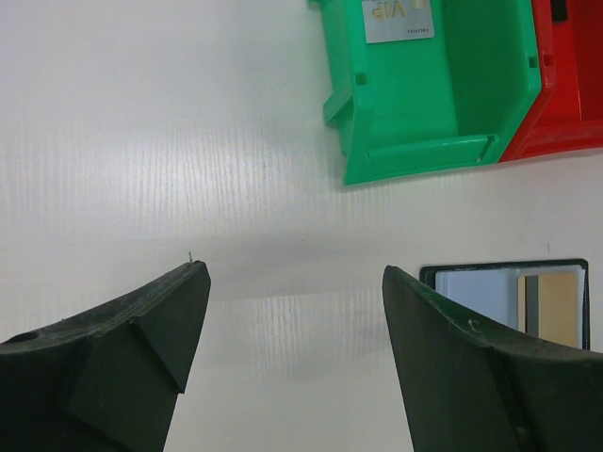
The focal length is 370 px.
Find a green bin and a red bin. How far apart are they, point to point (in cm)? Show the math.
Green bin: at (436, 77), depth ≈ 28.9 cm
Red bin: at (563, 103), depth ≈ 30.1 cm
Offset in the image plane ≈ 11.2 cm
Depth offset = 30.1 - 28.9 = 1.2 cm
Total distance = sqrt(offset in the image plane^2 + depth offset^2) = sqrt(11.2^2 + 1.2^2) = 11.3 cm
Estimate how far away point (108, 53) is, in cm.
25.8
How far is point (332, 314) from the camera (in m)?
0.286
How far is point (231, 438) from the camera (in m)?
0.278
